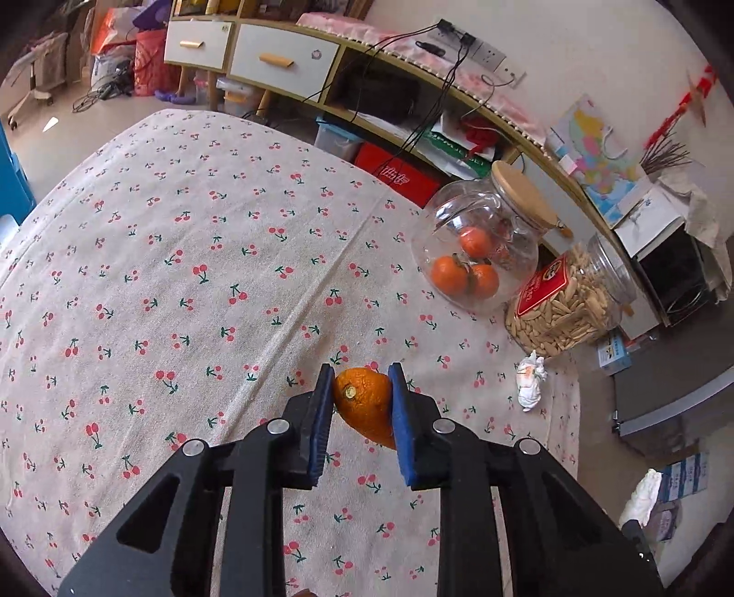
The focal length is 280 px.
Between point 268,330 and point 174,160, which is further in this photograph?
point 174,160

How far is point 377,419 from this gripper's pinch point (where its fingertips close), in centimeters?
2.8

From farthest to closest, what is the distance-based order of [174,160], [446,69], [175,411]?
[446,69], [174,160], [175,411]

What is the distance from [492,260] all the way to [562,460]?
0.27 m

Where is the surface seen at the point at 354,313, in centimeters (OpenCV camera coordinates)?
(-0.6, 0.8, 23.1)

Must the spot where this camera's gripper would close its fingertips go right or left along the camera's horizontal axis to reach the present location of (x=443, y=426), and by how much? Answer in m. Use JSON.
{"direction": "right", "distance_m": 0.025}

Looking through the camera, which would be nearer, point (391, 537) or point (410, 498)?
point (391, 537)

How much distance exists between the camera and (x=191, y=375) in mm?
159

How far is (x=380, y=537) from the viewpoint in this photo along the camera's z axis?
152 millimetres

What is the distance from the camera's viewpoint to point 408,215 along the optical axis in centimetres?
32.3

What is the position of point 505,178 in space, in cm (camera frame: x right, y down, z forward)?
(12.5, -10.9, 20.5)

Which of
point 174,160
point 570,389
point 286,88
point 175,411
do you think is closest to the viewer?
point 175,411

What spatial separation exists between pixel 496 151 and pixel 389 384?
0.83m

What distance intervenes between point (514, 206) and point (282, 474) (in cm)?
24.4

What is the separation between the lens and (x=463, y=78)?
526 mm

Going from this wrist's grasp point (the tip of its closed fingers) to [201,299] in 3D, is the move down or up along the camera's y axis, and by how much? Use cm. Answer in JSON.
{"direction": "up", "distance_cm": 3.8}

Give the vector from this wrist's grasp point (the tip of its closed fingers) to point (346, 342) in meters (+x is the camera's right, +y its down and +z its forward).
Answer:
(-0.012, -0.005, 0.087)

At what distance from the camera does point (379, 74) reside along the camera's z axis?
1.977 ft

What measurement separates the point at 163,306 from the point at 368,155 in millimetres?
795

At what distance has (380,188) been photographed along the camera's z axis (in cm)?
32.3

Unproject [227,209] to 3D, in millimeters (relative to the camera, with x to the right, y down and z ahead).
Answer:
(-125, -88, 232)

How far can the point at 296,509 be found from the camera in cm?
14.6

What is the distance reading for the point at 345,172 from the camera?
311 mm

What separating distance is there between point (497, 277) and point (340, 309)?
156 millimetres

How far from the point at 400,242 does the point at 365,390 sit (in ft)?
0.71

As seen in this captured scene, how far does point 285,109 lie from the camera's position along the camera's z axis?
772 mm

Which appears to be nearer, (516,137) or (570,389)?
(570,389)
